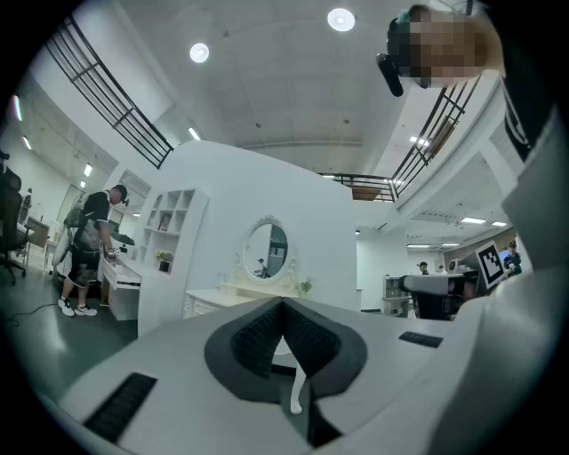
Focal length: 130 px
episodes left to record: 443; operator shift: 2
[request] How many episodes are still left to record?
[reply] 443 episodes
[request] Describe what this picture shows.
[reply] A fisheye view from a gripper with black jaws shows a bright white indoor space with a dressing table and oval mirror, white shelves, upper-level railings and a few people.
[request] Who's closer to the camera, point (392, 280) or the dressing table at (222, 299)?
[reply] the dressing table at (222, 299)
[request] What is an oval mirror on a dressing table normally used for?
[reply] It is used for looking at yourself while grooming or putting on makeup.
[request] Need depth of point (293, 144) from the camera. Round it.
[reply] around 4.8 metres
